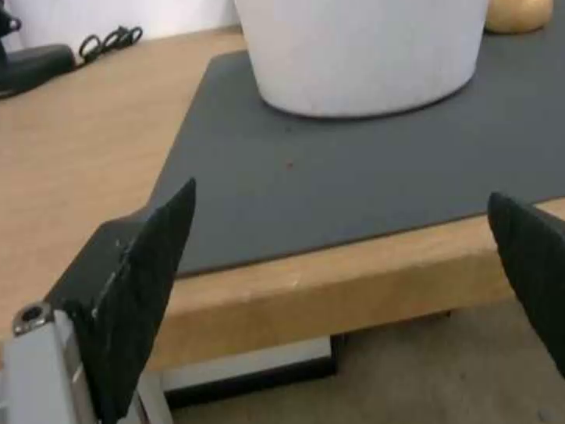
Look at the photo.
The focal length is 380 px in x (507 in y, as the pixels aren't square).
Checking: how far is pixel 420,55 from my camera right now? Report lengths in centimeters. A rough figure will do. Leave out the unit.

25

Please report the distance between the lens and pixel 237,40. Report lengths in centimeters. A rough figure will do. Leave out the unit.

60

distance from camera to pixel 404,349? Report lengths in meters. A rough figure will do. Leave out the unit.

1.10

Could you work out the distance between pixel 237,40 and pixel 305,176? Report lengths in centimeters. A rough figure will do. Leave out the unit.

43

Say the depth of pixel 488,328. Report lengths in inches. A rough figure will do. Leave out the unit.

43

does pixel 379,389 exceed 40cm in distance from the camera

yes

